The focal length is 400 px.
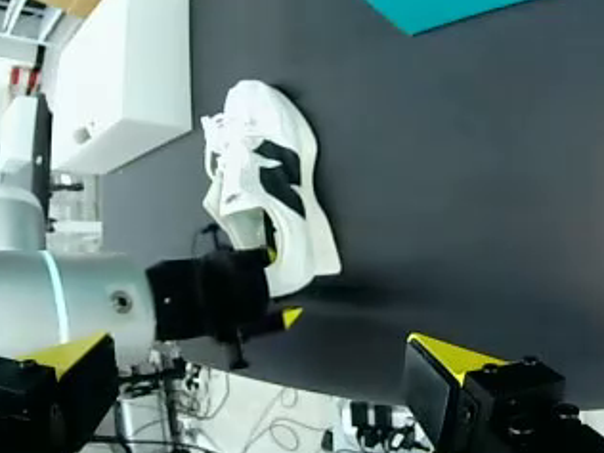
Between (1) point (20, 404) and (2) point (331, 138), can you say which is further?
(2) point (331, 138)

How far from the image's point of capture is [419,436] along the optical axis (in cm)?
104.1

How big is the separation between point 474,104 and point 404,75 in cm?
9.1

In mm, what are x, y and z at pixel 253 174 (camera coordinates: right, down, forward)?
(-54, -57, 442)

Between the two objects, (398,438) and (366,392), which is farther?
(398,438)

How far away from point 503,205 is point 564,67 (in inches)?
5.94

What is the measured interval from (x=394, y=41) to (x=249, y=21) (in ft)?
0.876

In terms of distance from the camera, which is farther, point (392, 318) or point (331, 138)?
point (331, 138)

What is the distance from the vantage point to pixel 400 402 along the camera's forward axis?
1.392 ft

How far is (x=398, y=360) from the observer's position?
428 millimetres

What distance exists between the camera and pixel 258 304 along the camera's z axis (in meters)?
0.327

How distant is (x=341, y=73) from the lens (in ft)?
1.557

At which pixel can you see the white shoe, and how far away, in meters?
[270, 178], 0.449 meters

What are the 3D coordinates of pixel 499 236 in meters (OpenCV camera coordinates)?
(0.193, 0.012, 0.361)

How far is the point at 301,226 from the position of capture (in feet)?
1.479

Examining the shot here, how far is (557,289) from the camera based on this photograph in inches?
12.72

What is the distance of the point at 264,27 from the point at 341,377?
50.4 cm

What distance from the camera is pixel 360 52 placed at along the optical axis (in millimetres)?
456
